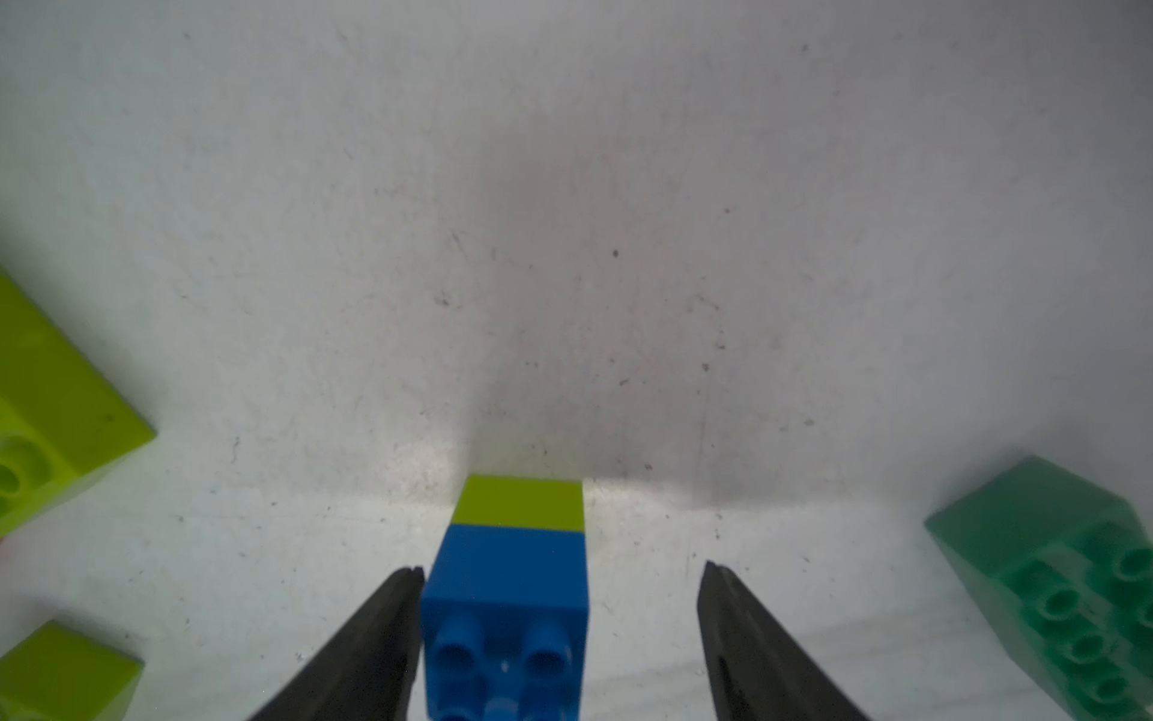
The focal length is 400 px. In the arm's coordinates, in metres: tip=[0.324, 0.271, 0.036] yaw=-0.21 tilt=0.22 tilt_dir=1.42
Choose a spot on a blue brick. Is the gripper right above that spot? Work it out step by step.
Blue brick: pixel (506, 589)
Spot straight below the gripper: (563, 591)
Gap right in the image ≈ -0.011 m
Gap up in the image ≈ 0.013 m
Image right, in the arm's axes = (cos(yaw), sin(yaw)) = (cos(-0.21), sin(-0.21)) = (0.978, -0.208)
Image up, in the arm's axes = (-sin(yaw), cos(yaw)) = (0.208, 0.978)
Move = gap right * image right + gap up * image up = -0.011 * (0.978, -0.208) + 0.013 * (0.208, 0.978) = (-0.008, 0.015) m
Target = tip + move = (0.324, 0.271) + (-0.008, 0.015) = (0.316, 0.286) m
Distance to move = sqrt((-0.008)^2 + 0.015^2) = 0.017 m
Lined up (within 0.02 m)? 0.017 < 0.02, so yes
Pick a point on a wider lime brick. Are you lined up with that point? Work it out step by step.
Wider lime brick: pixel (498, 501)
Spot straight below the gripper: (563, 591)
Gap right in the image ≈ -0.017 m
Gap up in the image ≈ 0.016 m
Image right, in the arm's axes = (cos(yaw), sin(yaw)) = (cos(-0.21), sin(-0.21)) = (0.978, -0.208)
Image up, in the arm's axes = (-sin(yaw), cos(yaw)) = (0.208, 0.978)
Move = gap right * image right + gap up * image up = -0.017 * (0.978, -0.208) + 0.016 * (0.208, 0.978) = (-0.013, 0.019) m
Target = tip + move = (0.324, 0.271) + (-0.013, 0.019) = (0.311, 0.290) m
Distance to move = sqrt((-0.013)^2 + 0.019^2) = 0.023 m
Lined up (within 0.02 m)? 0.023 >= 0.02, so no
